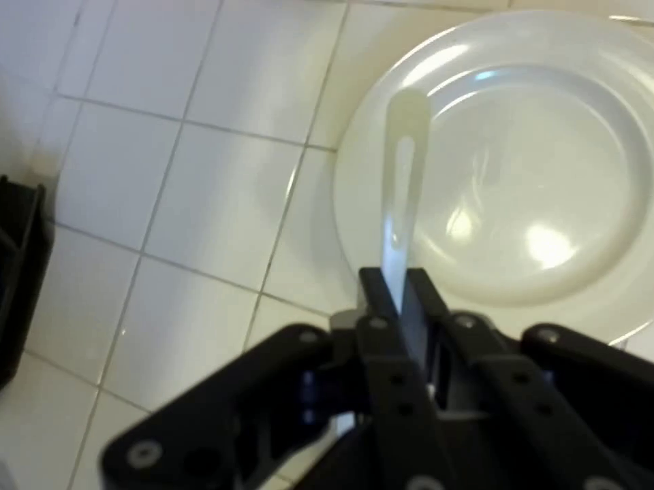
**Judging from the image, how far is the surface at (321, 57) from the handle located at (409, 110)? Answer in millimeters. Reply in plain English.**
Measured point to point, the surface at (321, 57) and the handle located at (409, 110) are 221 millimeters apart.

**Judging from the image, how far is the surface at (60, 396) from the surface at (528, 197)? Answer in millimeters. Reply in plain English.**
Measured point to point, the surface at (60, 396) and the surface at (528, 197) are 390 millimeters apart.

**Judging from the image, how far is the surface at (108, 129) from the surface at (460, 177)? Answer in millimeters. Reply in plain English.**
Measured point to point, the surface at (108, 129) and the surface at (460, 177) are 300 millimeters apart.

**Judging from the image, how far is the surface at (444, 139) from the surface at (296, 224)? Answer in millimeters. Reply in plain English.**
Measured point to point, the surface at (444, 139) and the surface at (296, 224) are 116 millimeters apart.

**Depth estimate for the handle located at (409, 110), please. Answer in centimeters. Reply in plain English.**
The handle located at (409, 110) is at a depth of 17.4 centimeters.

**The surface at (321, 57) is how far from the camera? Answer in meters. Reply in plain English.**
Looking through the camera, the surface at (321, 57) is about 0.372 meters away.

